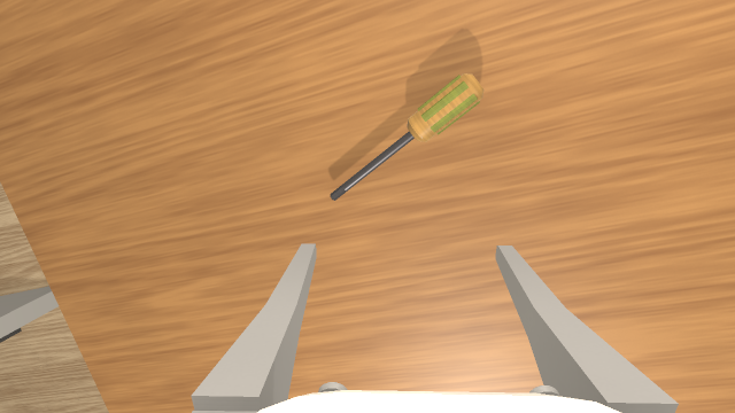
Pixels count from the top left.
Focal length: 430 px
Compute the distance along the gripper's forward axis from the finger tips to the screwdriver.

8.7 centimeters

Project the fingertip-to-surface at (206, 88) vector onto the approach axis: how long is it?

13.1 centimeters

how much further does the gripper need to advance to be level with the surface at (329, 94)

11.6 centimeters

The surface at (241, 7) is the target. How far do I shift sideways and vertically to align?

Left: 8.7 centimeters / up: 7.7 centimeters

